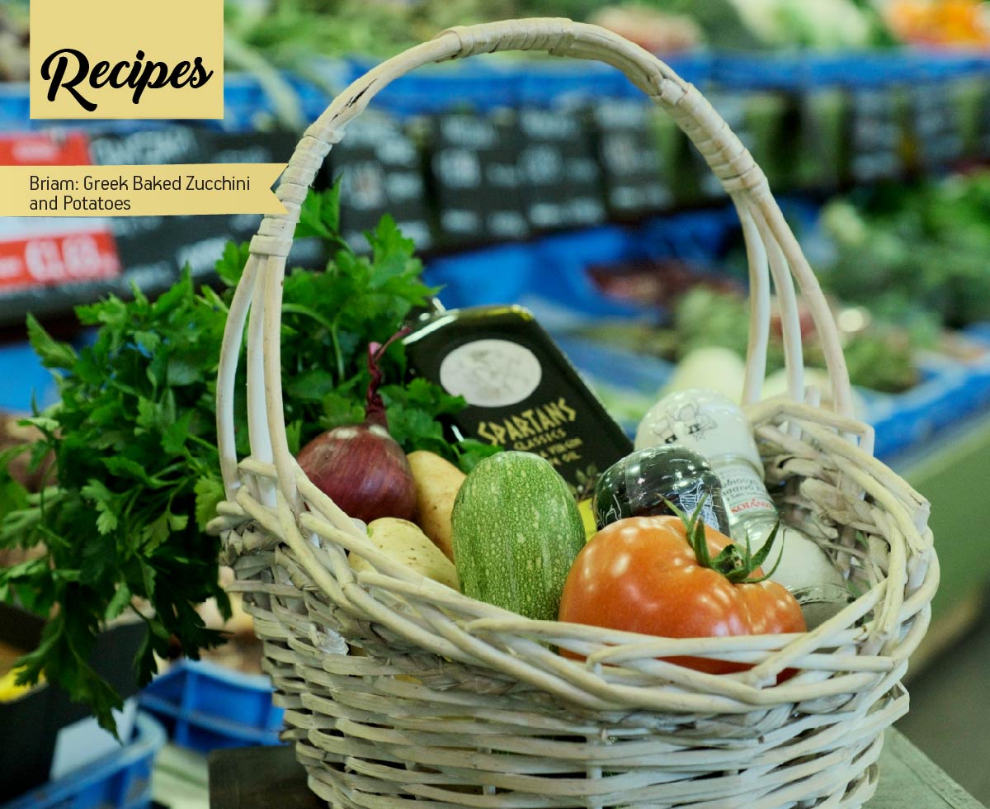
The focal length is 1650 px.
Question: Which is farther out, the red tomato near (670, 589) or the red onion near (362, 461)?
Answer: red onion

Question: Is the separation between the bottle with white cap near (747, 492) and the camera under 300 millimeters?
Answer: No

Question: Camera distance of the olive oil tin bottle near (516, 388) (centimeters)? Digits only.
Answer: 81.7

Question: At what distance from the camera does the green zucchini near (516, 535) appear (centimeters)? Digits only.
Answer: 65.0

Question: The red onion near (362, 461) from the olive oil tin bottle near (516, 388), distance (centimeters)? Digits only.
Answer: 14.1

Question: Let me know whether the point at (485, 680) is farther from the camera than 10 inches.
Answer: Yes

